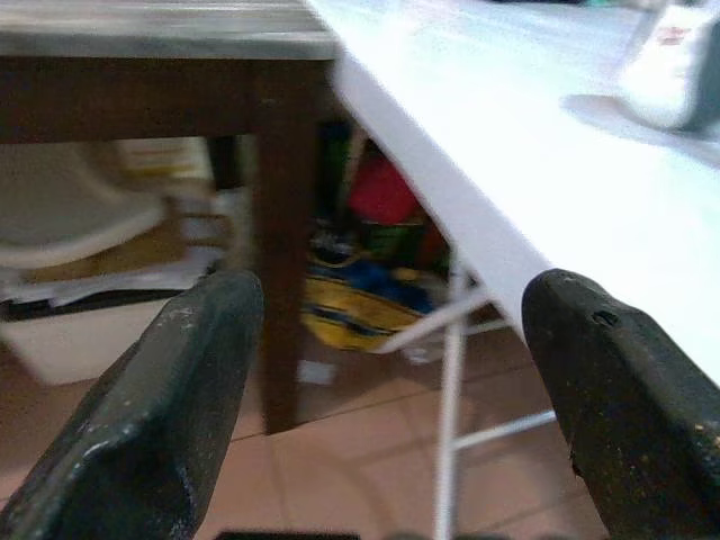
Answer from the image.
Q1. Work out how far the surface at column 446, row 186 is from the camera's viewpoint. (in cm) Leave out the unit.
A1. 26.5

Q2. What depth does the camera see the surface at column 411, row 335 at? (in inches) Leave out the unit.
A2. 30.9

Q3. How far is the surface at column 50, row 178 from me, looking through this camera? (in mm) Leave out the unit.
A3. 832

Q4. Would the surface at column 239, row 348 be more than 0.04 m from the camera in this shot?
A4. Yes

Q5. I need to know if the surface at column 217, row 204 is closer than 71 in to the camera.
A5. Yes

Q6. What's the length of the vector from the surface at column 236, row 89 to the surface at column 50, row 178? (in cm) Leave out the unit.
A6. 65.1

